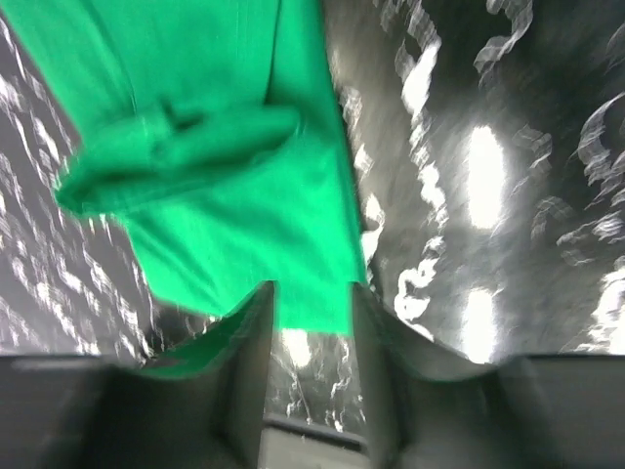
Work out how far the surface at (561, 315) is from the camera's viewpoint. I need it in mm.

238 millimeters.

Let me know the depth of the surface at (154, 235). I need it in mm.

302 millimeters.

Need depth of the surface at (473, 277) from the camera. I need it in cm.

24.4 centimeters.

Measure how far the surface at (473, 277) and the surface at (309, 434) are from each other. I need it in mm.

319 millimeters.

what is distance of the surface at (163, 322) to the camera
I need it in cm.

42.1 centimeters.

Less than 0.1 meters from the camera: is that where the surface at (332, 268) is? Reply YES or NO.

NO.

